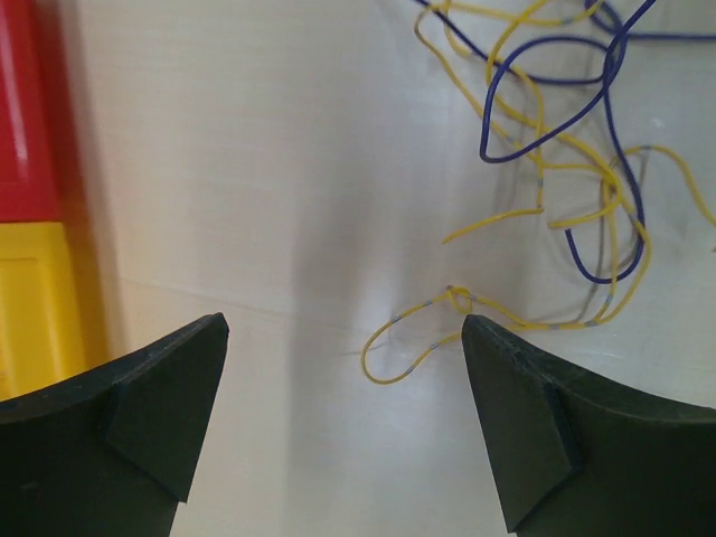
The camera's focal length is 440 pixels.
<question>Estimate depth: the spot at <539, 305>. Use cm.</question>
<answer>Close to 16.8 centimetres.</answer>
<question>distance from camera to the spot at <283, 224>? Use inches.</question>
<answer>Estimated at 7.6 inches.</answer>
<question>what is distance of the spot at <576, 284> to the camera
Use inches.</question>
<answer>Depth: 6.4 inches.</answer>
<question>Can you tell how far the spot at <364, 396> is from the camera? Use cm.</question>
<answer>The spot at <364, 396> sits about 19.6 centimetres away.</answer>
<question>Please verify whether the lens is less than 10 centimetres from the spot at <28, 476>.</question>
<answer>yes</answer>
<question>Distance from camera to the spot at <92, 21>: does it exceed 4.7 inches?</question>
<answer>yes</answer>
